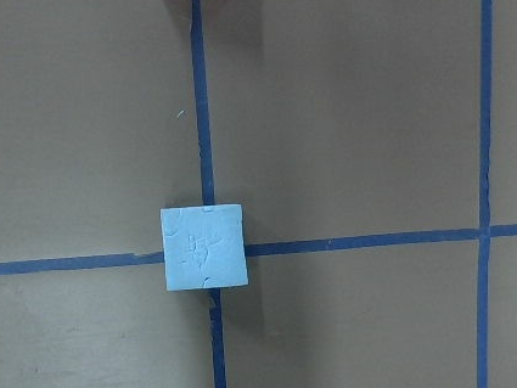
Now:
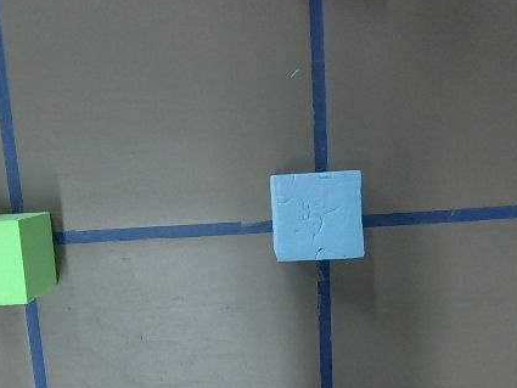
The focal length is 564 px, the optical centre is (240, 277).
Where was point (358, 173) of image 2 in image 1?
[239, 207]
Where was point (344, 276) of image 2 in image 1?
[235, 302]
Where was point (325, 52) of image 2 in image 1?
[208, 95]
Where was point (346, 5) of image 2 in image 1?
[225, 52]
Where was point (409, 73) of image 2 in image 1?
[285, 115]
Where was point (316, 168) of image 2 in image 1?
[204, 202]
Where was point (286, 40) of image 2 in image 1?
[171, 83]
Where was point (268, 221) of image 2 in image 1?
[160, 252]
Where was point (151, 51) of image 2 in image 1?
[40, 90]
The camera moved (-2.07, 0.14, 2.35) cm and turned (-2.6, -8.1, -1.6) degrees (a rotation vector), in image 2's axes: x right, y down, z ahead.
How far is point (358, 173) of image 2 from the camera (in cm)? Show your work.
In image 1: (239, 207)
Lens distortion: small
Without the rotation = (239, 207) rotated by (2.6, 8.1, 1.6) degrees = (322, 181)
Disparity in x = 322 - 358 = -36 px
Pixels from centre = 322 - 240 = 82 px
Depth = (focal length * move right - pixels from centre * move ahead) / disparity = (564 * (-2.07) - 82 * 2.35) / (-36) = (-1167.48 - 192.7) / (-36) = -1360.18 / (-36) = 37.8 cm
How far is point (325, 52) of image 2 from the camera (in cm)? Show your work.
In image 1: (208, 95)
Lens distortion: small
Without the rotation = (208, 95) rotated by (2.6, 8.1, 1.6) degrees = (294, 66)
Disparity in x = 294 - 325 = -31 px
Pixels from centre = 294 - 240 = 54 px
Depth = (focal length * move right - pixels from centre * move ahead) / disparity = (564 * (-2.07) - 54 * 2.35) / (-31) = (-1167.48 - 126.9) / (-31) = -1294.38 / (-31) = 41.8 cm
